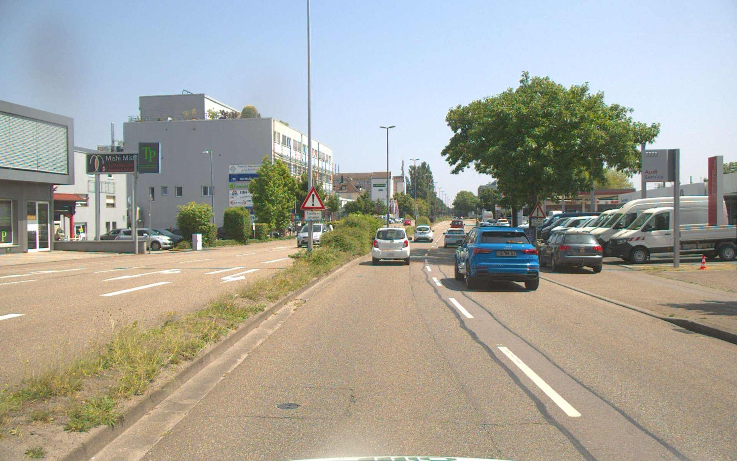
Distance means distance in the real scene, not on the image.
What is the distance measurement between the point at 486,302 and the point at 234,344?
672cm

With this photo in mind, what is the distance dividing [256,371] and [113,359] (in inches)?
57.9

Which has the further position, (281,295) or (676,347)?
(281,295)

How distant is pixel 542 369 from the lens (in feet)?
22.7

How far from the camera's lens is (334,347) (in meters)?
8.00

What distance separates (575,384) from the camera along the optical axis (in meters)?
6.19

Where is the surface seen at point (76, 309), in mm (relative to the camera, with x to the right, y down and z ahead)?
(-5169, 1367, 10732)

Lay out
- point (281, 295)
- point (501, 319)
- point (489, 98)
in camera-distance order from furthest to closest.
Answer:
point (489, 98) > point (281, 295) > point (501, 319)

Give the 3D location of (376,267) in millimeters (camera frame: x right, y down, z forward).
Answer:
(76, 1556, 24649)

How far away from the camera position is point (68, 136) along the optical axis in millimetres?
36080

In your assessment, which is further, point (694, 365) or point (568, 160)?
point (568, 160)

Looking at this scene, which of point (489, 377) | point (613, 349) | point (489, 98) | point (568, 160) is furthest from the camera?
point (489, 98)

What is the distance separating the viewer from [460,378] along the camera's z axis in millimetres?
6420

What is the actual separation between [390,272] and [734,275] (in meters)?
11.6

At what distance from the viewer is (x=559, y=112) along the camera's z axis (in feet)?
86.9

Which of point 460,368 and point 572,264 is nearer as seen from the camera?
point 460,368

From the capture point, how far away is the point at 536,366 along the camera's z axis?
273 inches

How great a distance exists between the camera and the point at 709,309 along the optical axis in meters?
11.8

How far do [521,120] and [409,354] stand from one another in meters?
22.0

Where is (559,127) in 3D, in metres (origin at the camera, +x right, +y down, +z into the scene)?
(7.82, -4.01, 26.26)

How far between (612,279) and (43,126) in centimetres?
3019

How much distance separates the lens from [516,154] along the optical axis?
26676mm

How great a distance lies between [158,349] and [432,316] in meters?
5.80
